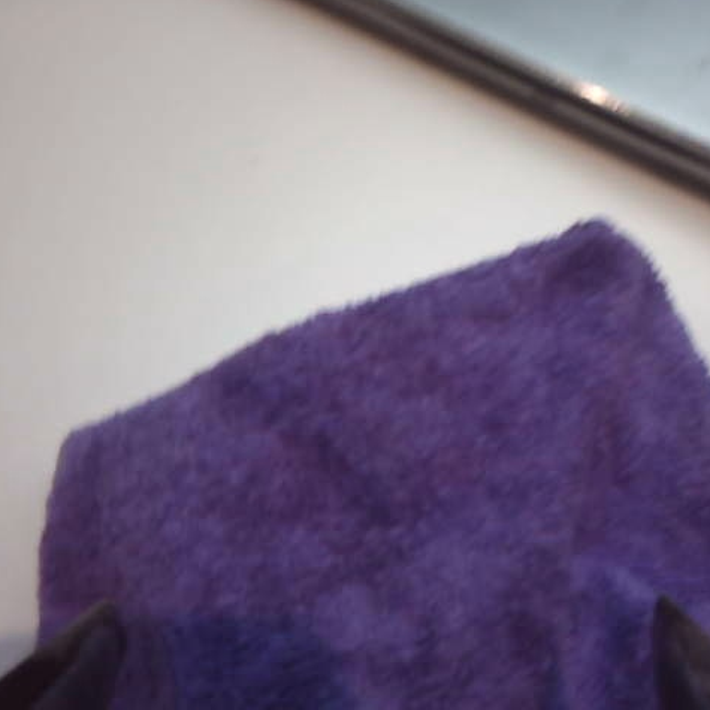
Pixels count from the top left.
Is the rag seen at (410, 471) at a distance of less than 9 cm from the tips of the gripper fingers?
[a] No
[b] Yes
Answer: [b]
